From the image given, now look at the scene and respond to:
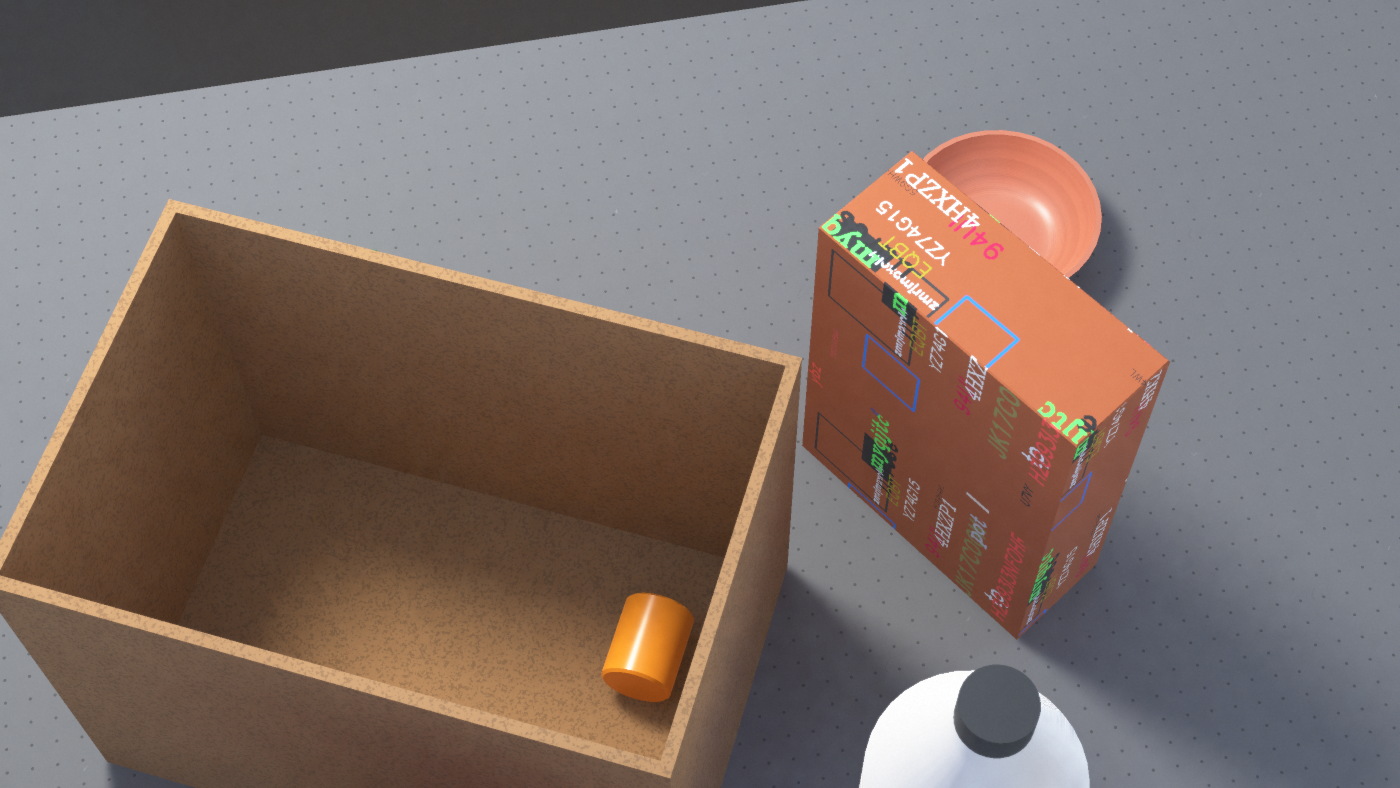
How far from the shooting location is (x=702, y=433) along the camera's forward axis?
1.038 meters

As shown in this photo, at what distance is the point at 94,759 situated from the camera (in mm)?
1105

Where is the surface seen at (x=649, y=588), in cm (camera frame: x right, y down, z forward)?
(-2.6, 10.2, 114.5)

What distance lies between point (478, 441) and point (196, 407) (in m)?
0.141

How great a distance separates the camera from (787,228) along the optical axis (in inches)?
49.47

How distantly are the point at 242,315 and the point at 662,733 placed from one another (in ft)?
0.968

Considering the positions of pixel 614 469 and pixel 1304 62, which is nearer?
pixel 614 469

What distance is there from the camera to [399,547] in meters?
1.157

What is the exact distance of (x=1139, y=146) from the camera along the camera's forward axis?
4.208ft

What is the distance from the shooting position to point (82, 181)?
1.275 m

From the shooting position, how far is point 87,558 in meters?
1.001

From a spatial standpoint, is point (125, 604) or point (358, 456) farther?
point (358, 456)

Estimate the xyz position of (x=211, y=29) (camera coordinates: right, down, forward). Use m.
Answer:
(-0.526, -0.392, 2.361)

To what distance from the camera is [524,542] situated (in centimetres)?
115.8

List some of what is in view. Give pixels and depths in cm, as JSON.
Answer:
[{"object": "box", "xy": [971, 392], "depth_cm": 98.8}]

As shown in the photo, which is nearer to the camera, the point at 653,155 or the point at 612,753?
the point at 612,753

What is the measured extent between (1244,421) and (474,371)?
43.0cm

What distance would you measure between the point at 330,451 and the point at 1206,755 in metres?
0.485
